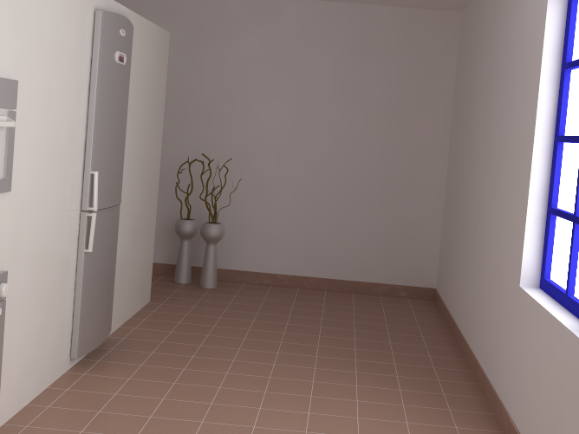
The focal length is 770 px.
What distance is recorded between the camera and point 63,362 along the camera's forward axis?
408 cm

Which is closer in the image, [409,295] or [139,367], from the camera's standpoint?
[139,367]

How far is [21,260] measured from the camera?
134 inches

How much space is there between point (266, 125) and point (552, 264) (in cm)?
351

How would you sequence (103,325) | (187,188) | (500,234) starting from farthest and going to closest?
(187,188) → (103,325) → (500,234)

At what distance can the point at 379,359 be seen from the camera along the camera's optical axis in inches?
189

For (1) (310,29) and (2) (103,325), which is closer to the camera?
(2) (103,325)

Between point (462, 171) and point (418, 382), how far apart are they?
193cm

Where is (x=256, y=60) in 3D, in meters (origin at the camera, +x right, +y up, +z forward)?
(-0.28, 1.36, 6.61)

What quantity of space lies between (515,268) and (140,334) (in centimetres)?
240

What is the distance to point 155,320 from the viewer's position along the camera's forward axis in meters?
5.28

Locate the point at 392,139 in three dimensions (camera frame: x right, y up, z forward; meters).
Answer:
(0.89, 0.68, 6.60)

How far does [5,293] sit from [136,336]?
1.80 metres

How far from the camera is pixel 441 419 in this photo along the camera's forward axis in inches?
151

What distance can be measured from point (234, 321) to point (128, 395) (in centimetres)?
163

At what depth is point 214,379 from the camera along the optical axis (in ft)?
13.7

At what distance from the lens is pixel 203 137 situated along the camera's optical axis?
672 cm

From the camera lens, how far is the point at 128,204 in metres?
4.98

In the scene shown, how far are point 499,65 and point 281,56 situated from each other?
2.47 metres

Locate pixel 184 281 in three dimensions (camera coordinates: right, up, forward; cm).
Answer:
(-88, -53, 654)

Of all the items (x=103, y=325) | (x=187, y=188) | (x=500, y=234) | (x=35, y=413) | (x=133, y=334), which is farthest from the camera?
(x=187, y=188)

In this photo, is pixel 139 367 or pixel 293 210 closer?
pixel 139 367

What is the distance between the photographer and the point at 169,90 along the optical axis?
264 inches
